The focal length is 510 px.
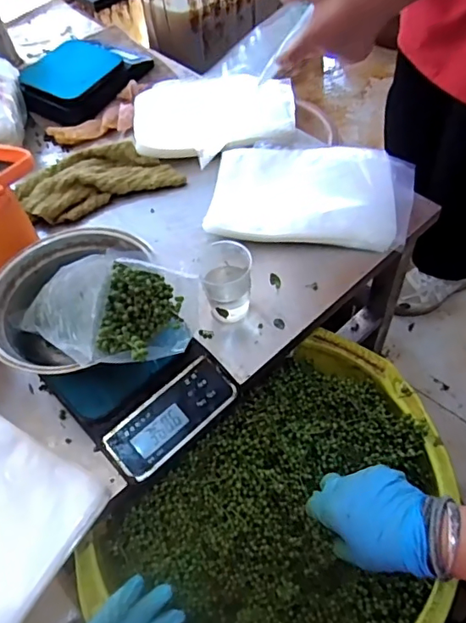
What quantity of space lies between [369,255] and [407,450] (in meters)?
0.250

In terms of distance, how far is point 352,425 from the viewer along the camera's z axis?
60.4 centimetres

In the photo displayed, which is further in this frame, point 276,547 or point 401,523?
point 276,547

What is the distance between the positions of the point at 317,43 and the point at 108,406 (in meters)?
0.457

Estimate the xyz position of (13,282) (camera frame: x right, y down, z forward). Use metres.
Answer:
(-0.247, -0.033, 0.578)

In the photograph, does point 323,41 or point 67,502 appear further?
point 323,41

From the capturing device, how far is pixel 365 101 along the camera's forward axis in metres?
1.566

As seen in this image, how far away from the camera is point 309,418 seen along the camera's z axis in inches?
24.09

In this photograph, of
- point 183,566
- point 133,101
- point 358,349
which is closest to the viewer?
point 183,566

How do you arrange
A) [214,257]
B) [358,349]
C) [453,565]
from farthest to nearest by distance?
[214,257] > [358,349] > [453,565]

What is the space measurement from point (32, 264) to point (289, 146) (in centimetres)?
41.8

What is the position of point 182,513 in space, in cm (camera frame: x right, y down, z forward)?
(-5.2, 20.9, 52.9)

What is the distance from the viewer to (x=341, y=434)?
23.64 inches

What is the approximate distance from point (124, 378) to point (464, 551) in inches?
13.72

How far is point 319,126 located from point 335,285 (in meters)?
0.705

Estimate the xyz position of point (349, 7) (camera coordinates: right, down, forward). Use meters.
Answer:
(0.122, -0.318, 0.538)

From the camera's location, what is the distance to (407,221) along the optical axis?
67.4 cm

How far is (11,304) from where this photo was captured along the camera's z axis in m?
0.577

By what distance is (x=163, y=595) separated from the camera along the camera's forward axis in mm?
475

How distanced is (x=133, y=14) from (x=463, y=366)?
47.37 inches

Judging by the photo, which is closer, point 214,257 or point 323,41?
point 323,41

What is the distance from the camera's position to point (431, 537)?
1.323 ft

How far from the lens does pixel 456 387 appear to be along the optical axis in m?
1.025
